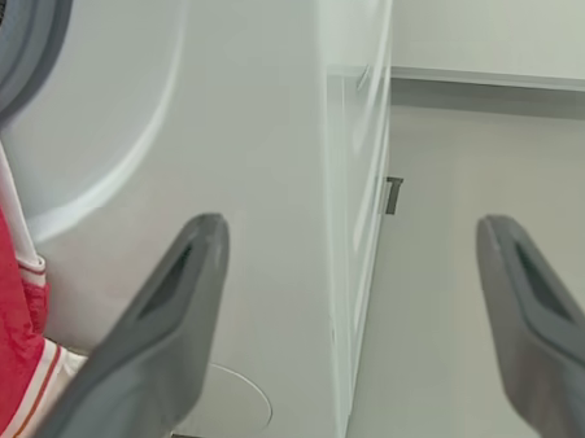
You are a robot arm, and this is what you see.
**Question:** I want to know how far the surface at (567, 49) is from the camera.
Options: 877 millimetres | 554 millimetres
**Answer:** 877 millimetres

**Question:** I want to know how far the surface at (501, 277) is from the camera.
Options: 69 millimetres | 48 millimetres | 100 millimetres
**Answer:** 100 millimetres

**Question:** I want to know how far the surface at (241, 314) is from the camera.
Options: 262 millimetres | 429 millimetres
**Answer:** 429 millimetres

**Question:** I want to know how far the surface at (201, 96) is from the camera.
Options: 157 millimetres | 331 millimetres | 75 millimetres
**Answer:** 331 millimetres

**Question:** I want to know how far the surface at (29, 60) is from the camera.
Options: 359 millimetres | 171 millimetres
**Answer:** 359 millimetres

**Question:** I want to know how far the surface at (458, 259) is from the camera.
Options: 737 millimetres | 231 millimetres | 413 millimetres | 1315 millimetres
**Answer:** 737 millimetres

